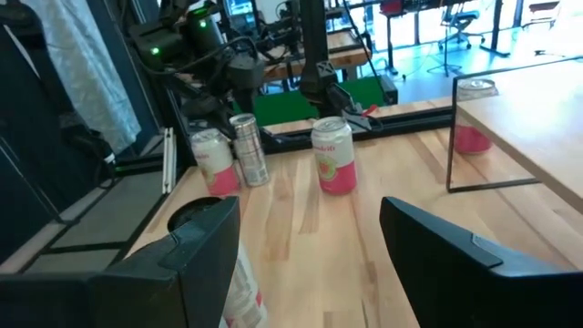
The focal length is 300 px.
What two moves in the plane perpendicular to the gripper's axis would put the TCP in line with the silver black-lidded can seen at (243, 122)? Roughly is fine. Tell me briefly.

It's 95 mm to the left and 67 mm down.

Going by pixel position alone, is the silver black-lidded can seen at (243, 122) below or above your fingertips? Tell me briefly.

The silver black-lidded can seen at (243, 122) appears above the fingertips in the image.

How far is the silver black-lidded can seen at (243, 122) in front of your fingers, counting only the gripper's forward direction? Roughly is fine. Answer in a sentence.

The remaining forward travel before the fingers are even with the silver black-lidded can seen at (243, 122) is 434 mm.

